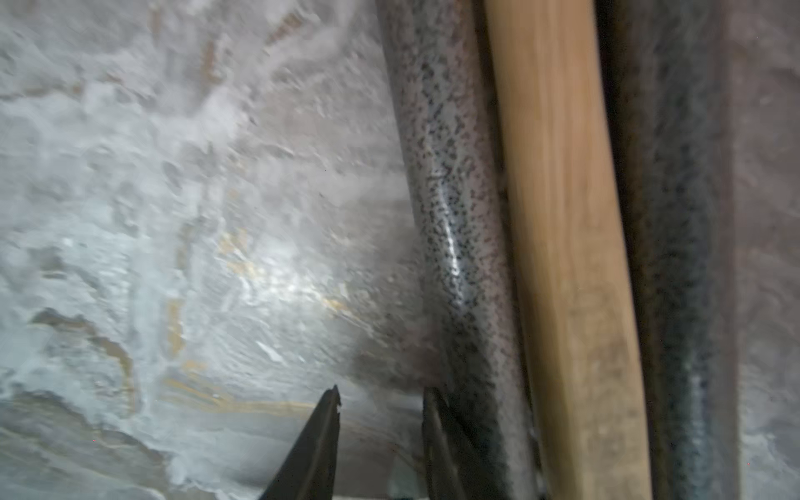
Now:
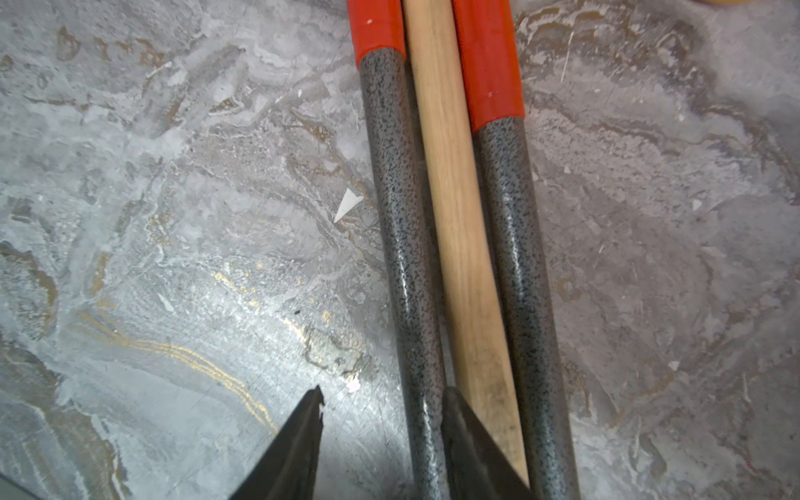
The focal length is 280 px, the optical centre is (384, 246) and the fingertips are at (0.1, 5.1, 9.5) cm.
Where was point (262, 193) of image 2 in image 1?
[375, 167]
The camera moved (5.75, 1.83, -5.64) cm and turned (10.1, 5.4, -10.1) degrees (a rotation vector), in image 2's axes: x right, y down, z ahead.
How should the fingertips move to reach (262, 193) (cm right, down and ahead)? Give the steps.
Match in image 1: (375, 167)
Lens distortion: small
With the camera's turn undone = (375, 167) rotated by (-10.1, -5.4, 10.1) degrees = (359, 215)
Disparity in x = 359 - 262 = 97 px
Pixels from centre = 359 - 384 = -25 px
Depth = (focal length * move right - pixels from centre * move ahead) / disparity = (280 * 5.75 - (-25) * (-5.64)) / 97 = (1610 - 141) / 97 = 1469 / 97 = 15.1 cm
Right of the camera: about -6.6 cm
Down from the camera: about -2.7 cm
Offset = (right, down, depth) - fingertips = (-6.6, -2.7, 15.1) - (0.1, 5.1, 9.5) = (-6.7, -7.8, 5.6) cm
Between the fingers? no
